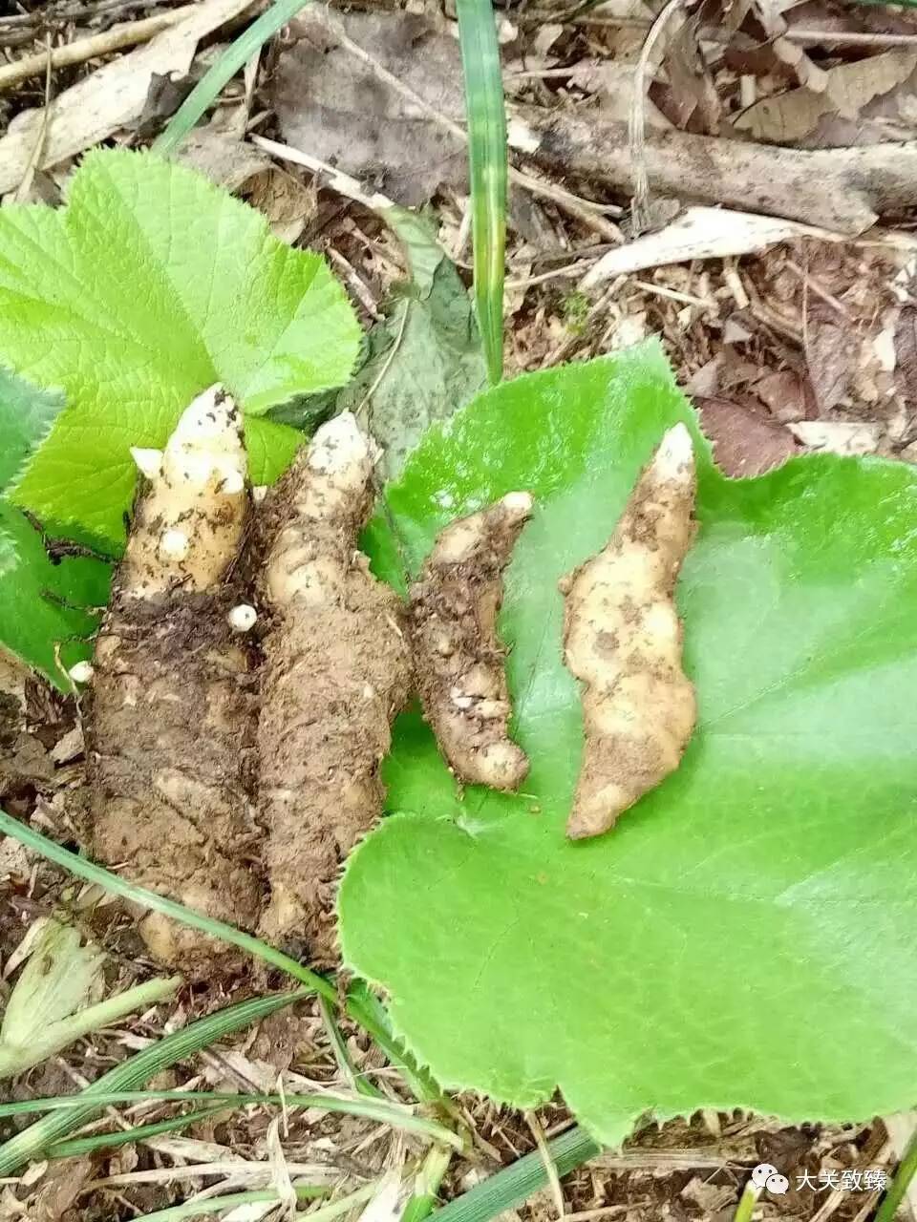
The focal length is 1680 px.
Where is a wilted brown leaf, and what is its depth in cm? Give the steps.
Location: (370, 104)
Edge pixels: (291, 29), (465, 175)
Size in the image = sqrt((465 - 291)**2 + (175 - 29)**2) = 227 px
Physical size ~ 6.5 cm
Distance from the camera = focal length * physical size / size in the image = 1680 * 6.5 / 227 = 48.1 cm
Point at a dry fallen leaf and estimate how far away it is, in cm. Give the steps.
Location: (699, 241)
Edge pixels: (587, 273), (834, 234)
Size in the image = sqrt((834 - 587)**2 + (273 - 234)**2) = 250 px
Physical size ~ 7.0 cm
Distance from the camera = focal length * physical size / size in the image = 1680 * 7.0 / 250 = 47.0 cm
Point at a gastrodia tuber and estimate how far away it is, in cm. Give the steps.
Location: (180, 689)
Edge pixels: (175, 958), (200, 396)
Size in the image = sqrt((200 - 175)**2 + (958 - 396)**2) = 563 px
Physical size ~ 14.0 cm
Distance from the camera = focal length * physical size / size in the image = 1680 * 14.0 / 563 = 41.8 cm
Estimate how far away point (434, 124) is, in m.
0.480
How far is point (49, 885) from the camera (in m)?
0.449
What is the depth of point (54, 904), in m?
0.447
